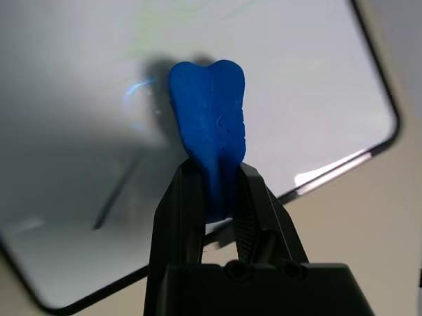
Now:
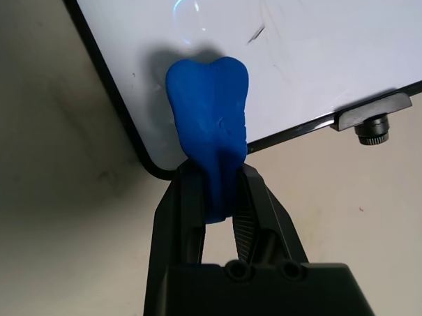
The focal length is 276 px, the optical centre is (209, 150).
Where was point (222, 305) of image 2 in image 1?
on the gripper
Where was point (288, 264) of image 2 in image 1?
on the gripper
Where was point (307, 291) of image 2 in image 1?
on the gripper
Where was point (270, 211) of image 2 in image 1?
on the gripper
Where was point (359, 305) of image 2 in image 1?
on the gripper
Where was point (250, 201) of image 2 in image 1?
on the gripper
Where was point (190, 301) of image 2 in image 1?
on the gripper
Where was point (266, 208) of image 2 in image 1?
on the gripper
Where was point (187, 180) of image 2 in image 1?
on the gripper
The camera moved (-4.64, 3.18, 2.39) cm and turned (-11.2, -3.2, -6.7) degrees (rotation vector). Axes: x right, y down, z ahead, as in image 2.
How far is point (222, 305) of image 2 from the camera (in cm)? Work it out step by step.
In image 1: it moves with the camera, so can't triangulate
Estimated depth ≈ 5.8 cm
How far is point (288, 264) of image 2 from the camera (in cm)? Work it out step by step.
In image 1: it moves with the camera, so can't triangulate
Estimated depth ≈ 6.8 cm
